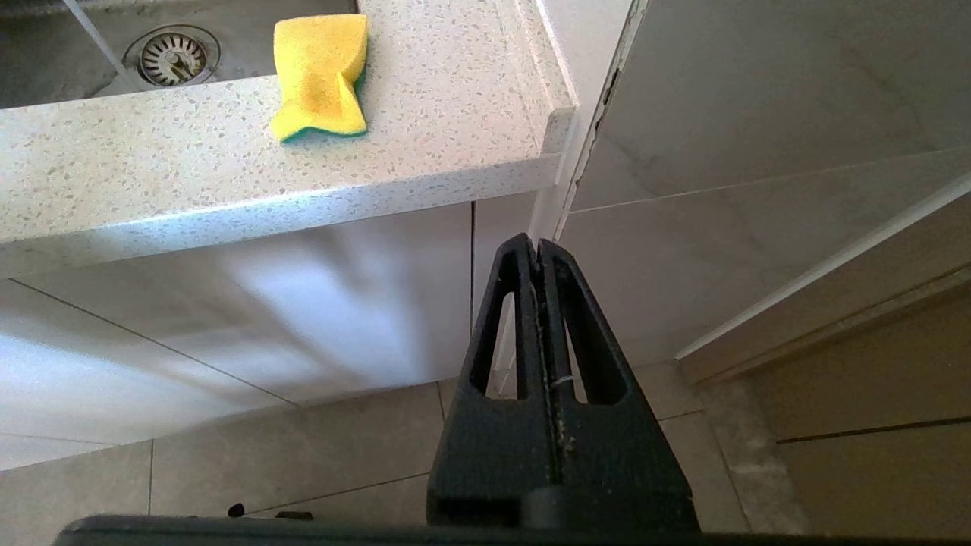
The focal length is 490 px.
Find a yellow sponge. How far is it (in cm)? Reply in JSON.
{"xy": [322, 40], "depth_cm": 33.0}
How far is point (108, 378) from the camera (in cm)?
66.5
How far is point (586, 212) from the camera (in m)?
0.374
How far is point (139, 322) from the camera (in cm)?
51.0
